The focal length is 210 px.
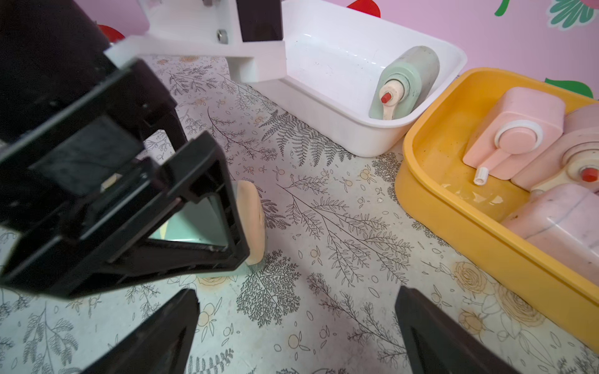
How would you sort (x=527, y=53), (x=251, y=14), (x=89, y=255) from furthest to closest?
(x=527, y=53), (x=251, y=14), (x=89, y=255)

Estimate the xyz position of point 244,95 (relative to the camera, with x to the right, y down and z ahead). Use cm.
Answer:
(-9.2, -14.5, 37.3)

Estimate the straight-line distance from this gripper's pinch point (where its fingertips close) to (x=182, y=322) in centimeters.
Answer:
4.8

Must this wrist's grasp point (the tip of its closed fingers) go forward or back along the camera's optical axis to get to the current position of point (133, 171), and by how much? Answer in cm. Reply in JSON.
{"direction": "back", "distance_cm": 2.1}

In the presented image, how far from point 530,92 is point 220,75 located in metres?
0.457

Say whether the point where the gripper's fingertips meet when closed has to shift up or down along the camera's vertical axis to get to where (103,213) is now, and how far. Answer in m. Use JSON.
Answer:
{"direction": "up", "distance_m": 0.041}

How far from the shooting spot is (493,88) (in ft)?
0.957

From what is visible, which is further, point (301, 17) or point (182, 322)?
point (301, 17)

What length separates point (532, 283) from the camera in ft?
0.535

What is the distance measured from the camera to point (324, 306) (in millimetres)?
191

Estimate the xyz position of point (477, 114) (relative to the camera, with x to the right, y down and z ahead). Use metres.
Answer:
(0.274, -0.097, 0.317)

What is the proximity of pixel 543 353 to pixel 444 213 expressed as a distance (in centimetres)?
12.8

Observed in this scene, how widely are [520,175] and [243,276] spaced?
331mm

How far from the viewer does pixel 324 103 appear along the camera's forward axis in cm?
24.7

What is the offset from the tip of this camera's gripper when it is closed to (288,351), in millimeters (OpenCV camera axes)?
(-6, 78, 77)

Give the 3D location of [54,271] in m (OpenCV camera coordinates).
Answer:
(-0.075, 0.025, 0.065)

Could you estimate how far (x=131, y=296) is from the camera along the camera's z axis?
0.639 feet

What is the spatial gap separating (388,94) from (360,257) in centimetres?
18.4

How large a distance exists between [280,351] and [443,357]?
139 millimetres

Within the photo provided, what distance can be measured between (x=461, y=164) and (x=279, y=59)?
27.6 centimetres

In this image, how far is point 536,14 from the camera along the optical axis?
0.334 m

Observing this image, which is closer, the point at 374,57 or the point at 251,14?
the point at 251,14

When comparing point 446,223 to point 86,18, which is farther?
point 446,223

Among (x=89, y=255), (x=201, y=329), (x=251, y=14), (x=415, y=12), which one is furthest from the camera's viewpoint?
(x=415, y=12)

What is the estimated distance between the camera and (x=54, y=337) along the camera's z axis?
0.177 metres

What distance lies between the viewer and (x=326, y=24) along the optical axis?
17.45 inches

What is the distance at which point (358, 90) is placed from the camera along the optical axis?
377 mm
